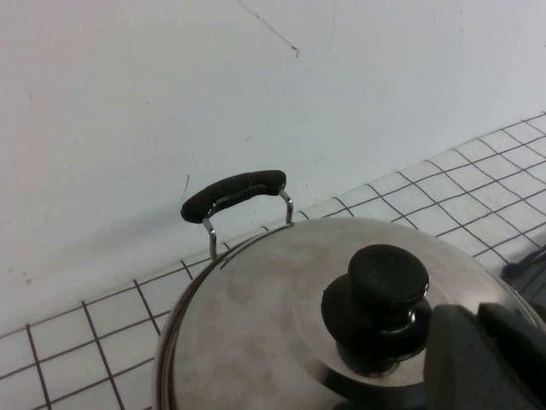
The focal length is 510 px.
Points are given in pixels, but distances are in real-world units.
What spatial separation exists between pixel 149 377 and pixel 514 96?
55.4cm

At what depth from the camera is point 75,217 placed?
42.3 cm

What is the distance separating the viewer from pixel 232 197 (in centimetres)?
36.4

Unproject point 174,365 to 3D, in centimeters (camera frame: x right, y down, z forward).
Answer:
(-5.1, 8.2, 27.5)

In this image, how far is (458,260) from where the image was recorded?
0.32 m

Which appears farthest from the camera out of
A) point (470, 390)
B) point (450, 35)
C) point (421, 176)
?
point (421, 176)

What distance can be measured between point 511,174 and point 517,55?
0.15 m

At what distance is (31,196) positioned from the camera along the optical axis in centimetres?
39.0

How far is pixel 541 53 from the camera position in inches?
24.82

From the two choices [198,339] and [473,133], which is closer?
[198,339]

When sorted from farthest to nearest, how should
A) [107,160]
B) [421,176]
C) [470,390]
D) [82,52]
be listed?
[421,176]
[107,160]
[82,52]
[470,390]

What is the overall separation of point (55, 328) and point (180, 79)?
0.25 m

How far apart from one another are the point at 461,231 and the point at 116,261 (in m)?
0.38

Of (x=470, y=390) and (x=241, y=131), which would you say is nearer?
(x=470, y=390)

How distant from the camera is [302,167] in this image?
53.8 cm

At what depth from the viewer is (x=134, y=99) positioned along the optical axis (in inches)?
15.11

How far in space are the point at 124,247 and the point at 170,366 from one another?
0.22 meters

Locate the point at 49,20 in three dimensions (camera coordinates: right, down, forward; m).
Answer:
(-0.136, -0.118, 0.320)

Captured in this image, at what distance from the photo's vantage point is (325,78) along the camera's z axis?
0.47 metres

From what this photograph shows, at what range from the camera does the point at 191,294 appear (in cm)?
32.0

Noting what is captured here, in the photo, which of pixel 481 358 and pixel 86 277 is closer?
pixel 481 358

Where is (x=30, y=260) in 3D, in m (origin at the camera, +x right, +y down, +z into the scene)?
(-0.196, 0.041, 0.426)

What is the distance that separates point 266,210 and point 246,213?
27mm
